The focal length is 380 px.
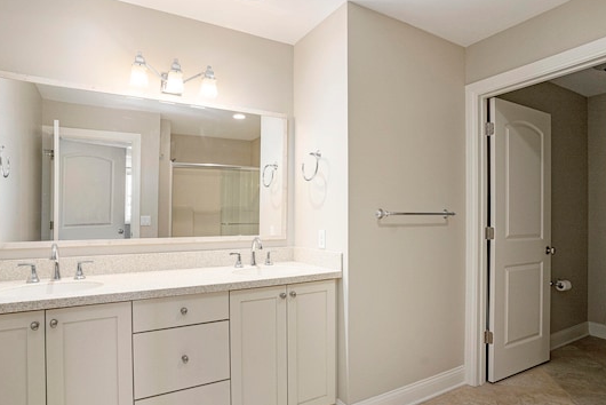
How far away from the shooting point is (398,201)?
242cm

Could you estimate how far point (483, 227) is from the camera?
273 cm

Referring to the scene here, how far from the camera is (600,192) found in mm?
3815

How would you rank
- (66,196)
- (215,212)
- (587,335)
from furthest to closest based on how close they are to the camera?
(587,335), (215,212), (66,196)

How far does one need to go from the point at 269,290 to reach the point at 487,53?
2241mm

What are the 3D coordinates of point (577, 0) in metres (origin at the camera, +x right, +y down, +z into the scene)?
(1.57, -1.15, 2.20)

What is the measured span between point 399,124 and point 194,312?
5.49 ft

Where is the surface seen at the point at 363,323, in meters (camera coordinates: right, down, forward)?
(0.36, 0.73, 2.23)

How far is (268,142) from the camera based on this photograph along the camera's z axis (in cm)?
269

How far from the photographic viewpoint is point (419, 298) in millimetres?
2493

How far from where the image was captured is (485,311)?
273 cm

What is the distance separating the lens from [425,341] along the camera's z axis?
8.24ft

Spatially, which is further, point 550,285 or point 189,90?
point 550,285

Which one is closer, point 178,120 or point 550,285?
point 178,120

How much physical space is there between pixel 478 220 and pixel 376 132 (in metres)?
1.07

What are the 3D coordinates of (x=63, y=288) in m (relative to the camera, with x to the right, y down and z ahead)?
(-1.17, 0.42, 1.82)

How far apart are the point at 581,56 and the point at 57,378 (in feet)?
10.1

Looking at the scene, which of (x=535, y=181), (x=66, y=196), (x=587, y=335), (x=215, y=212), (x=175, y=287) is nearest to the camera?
(x=175, y=287)

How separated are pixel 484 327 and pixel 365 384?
3.59ft

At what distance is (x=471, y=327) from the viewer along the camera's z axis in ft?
8.88

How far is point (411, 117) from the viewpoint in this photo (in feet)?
8.24

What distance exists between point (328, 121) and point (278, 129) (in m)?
0.48

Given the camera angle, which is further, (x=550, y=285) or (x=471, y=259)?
(x=550, y=285)
